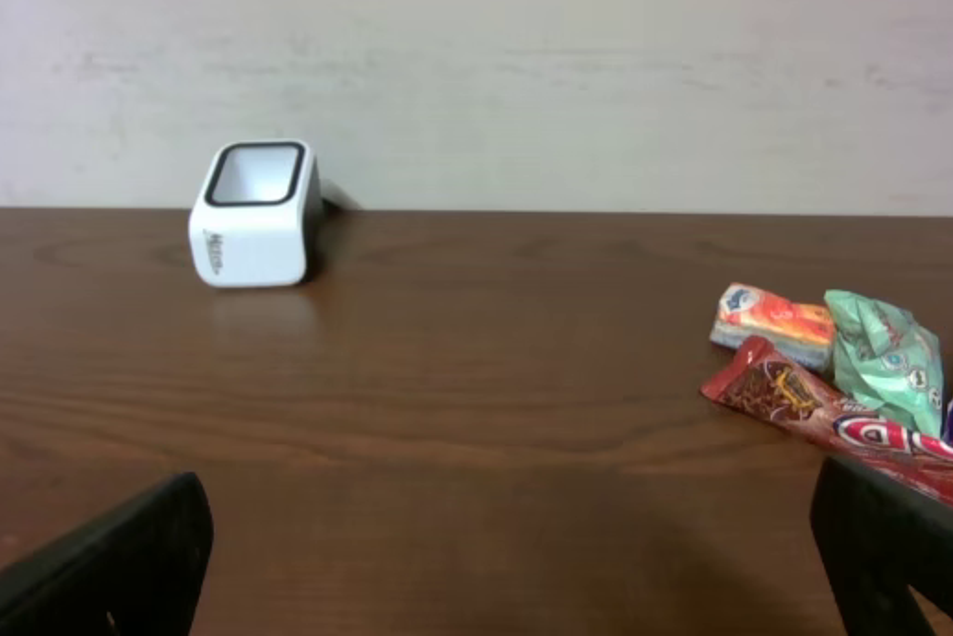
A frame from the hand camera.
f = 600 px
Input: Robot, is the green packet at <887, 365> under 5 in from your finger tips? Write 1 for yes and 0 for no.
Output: 0
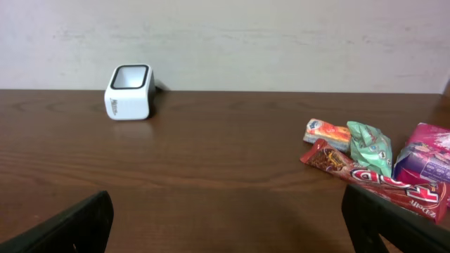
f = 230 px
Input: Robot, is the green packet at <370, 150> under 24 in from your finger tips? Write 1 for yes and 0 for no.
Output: 1
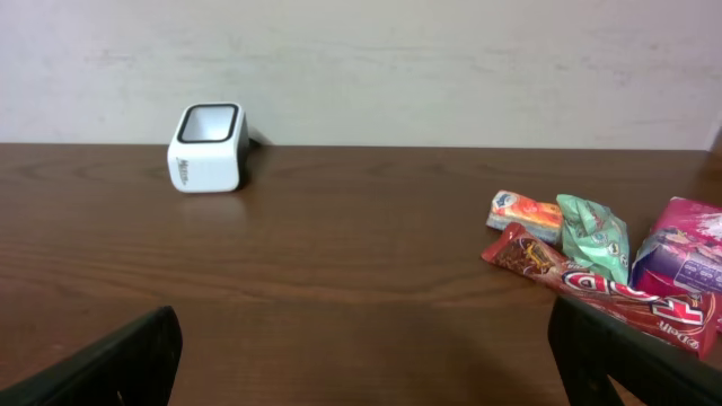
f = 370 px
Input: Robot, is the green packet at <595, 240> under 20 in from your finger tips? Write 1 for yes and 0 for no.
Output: 1
